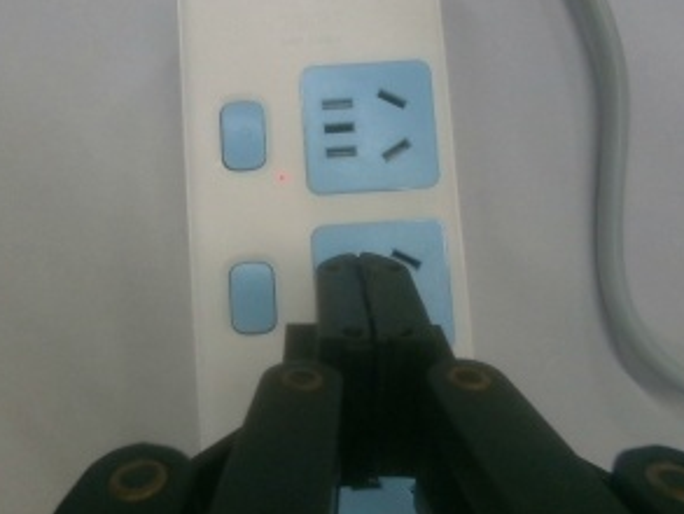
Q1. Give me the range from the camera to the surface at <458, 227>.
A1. around 13.2 cm

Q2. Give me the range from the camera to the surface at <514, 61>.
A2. around 16.8 cm

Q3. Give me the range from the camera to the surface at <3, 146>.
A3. around 15.5 cm

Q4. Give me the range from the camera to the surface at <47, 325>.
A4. around 15.1 cm

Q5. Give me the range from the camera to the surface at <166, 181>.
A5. around 15.7 cm

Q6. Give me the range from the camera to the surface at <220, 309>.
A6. around 12.8 cm

